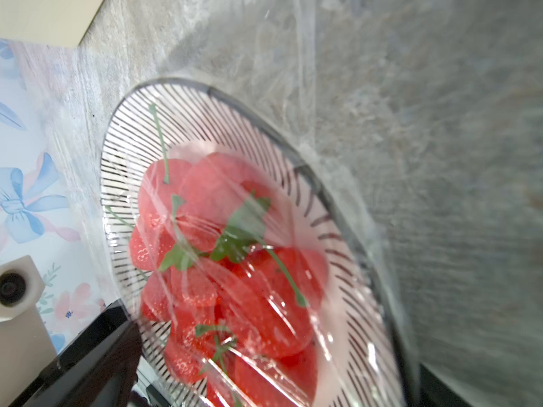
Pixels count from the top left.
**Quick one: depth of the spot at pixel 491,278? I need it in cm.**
about 7.7 cm

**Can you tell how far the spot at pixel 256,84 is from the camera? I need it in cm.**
about 10.5 cm

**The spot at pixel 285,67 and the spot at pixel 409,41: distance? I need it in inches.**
about 1.7 in

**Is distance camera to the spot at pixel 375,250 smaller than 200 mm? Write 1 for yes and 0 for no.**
1

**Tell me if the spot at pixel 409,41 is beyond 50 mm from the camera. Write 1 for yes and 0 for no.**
1

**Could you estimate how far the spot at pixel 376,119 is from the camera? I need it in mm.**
about 82 mm

